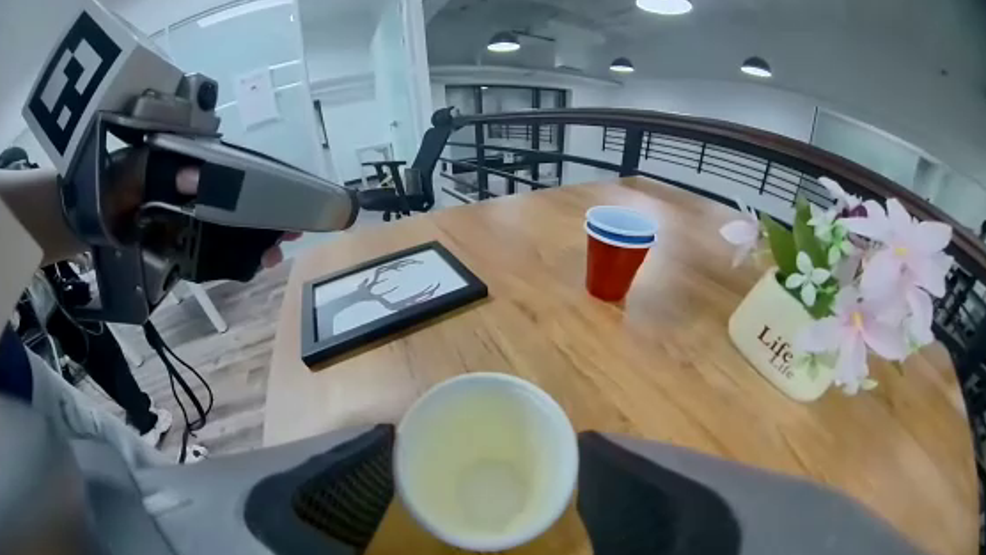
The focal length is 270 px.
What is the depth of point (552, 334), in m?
0.257
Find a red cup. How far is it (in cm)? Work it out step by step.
Location: (616, 272)
Edge pixels: (587, 255), (646, 255)
Size in the image = 646 − 587 = 59 px
Physical size ≈ 5.9 cm
Distance from the camera = focal length × physical size ÷ size in the image = 270 × 5.9 ÷ 59 = 27.0 cm
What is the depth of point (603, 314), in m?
0.273
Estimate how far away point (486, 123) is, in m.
1.738
